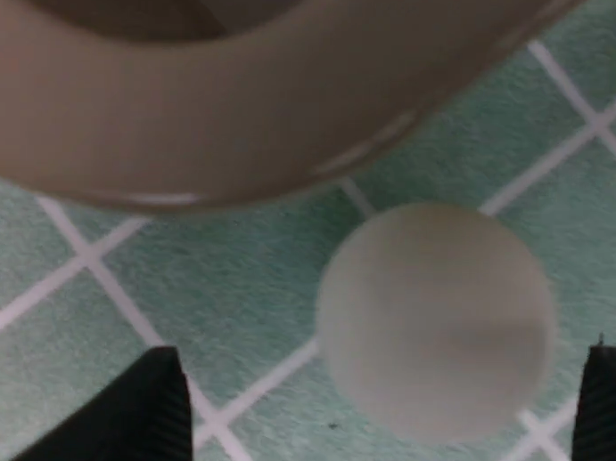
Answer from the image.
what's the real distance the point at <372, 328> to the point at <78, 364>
About 5.9 cm.
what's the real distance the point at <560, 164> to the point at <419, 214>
About 3.9 cm.
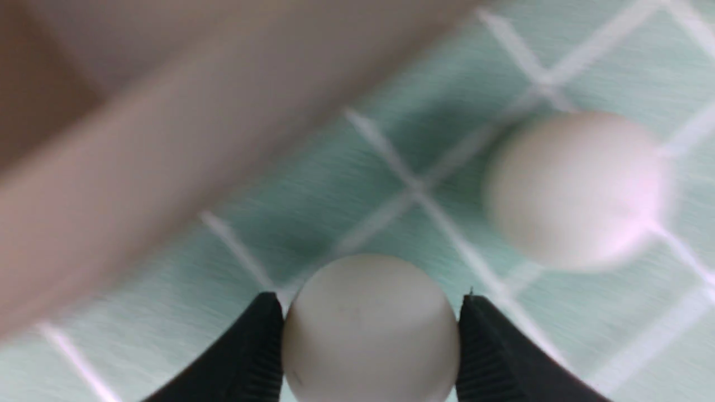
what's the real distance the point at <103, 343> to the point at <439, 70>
About 11.2 cm.
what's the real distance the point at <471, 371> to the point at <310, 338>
About 3.5 cm.
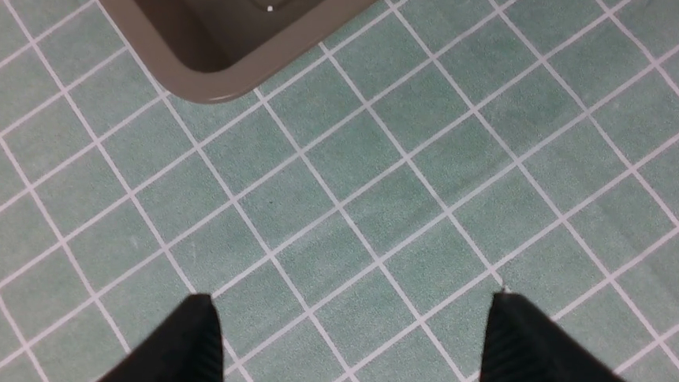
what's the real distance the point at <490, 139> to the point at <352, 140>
About 7.8 cm.
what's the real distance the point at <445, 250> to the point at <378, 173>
About 5.8 cm.
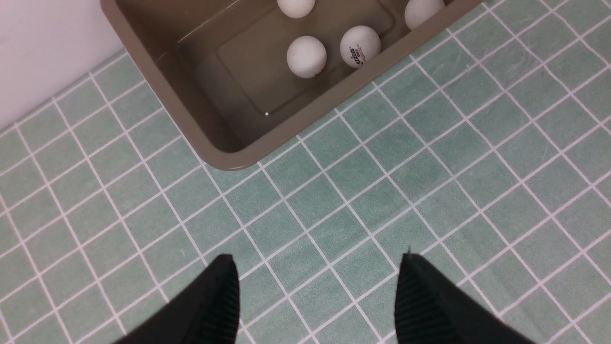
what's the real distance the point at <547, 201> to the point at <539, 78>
About 12.5 cm.
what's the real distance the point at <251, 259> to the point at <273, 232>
About 3.3 cm.
